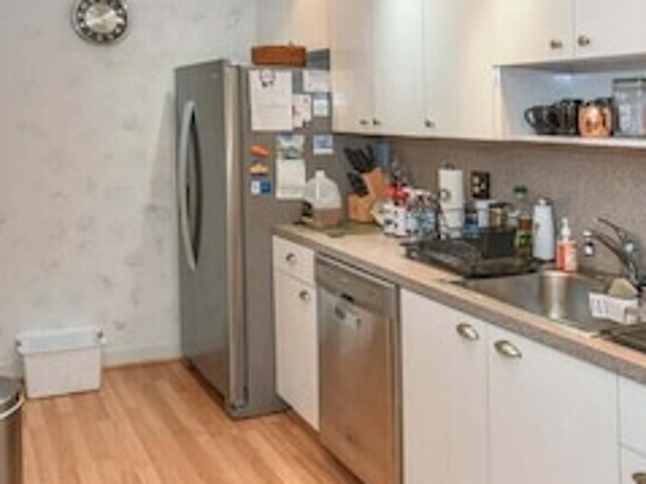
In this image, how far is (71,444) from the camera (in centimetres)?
362

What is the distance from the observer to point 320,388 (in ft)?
11.4

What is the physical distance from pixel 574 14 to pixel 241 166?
180 cm

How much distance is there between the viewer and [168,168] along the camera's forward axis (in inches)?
188

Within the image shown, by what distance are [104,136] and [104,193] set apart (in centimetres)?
31

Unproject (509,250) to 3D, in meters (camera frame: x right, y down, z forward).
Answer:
(0.63, 0.04, 3.05)

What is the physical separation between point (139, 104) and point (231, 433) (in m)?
1.95

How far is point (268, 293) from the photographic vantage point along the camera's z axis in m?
4.05

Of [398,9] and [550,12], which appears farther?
[398,9]

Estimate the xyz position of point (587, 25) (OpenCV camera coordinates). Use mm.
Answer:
(704, -578, 2485)

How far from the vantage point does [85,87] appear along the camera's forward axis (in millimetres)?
4556

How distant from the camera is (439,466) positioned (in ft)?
8.56

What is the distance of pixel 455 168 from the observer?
12.2 feet

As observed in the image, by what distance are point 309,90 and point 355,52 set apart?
36 cm

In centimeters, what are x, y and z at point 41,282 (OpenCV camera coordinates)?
(-153, 22, 449)

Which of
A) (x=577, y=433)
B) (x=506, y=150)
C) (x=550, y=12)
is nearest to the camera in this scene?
(x=577, y=433)

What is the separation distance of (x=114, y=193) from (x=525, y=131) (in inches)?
98.0

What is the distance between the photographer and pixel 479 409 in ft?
7.91

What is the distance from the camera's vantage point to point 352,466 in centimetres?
317

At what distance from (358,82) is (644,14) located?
1666 millimetres

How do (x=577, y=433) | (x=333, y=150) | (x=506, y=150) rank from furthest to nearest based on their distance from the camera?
(x=333, y=150)
(x=506, y=150)
(x=577, y=433)

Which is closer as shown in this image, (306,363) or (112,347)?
(306,363)
